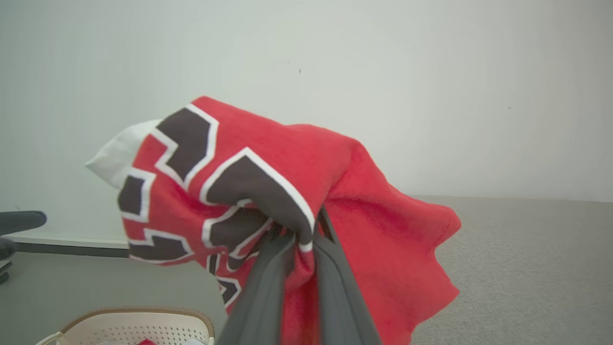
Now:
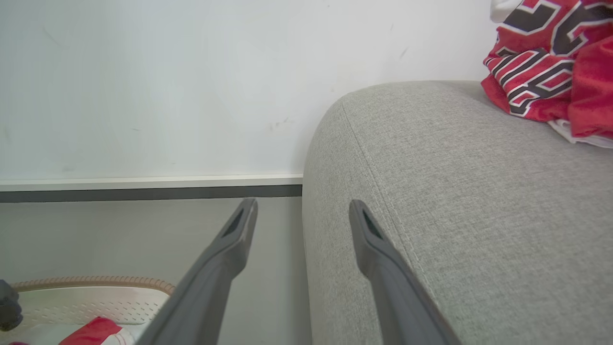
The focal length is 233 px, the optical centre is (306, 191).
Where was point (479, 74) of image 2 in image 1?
[415, 182]
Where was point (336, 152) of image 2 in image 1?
hidden
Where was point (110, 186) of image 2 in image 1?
hidden
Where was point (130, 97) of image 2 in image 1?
hidden
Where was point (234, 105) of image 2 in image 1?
hidden
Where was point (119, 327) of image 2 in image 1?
out of view
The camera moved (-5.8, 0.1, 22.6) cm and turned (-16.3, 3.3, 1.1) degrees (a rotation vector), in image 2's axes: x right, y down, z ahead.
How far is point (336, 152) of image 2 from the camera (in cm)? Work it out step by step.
In image 1: hidden, so can't triangulate
Estimated depth ≈ 23.7 cm
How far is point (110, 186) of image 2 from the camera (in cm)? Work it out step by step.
In image 1: hidden, so can't triangulate
Estimated depth ≈ 53.0 cm
